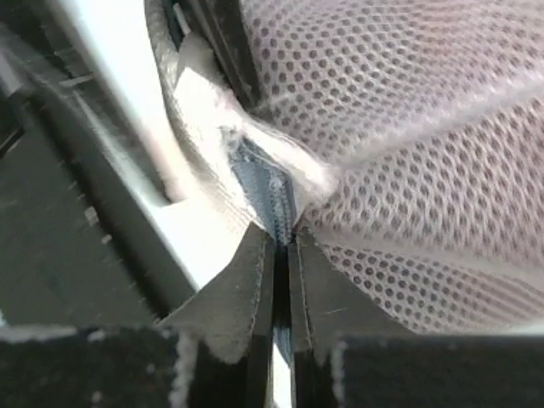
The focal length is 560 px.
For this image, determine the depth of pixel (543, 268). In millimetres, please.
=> 149 millimetres
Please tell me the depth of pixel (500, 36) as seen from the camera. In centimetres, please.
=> 14 centimetres
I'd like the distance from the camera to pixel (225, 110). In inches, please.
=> 5 inches
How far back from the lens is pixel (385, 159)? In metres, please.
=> 0.14 metres
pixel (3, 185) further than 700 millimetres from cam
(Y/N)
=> N
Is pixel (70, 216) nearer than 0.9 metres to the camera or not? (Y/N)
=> Y
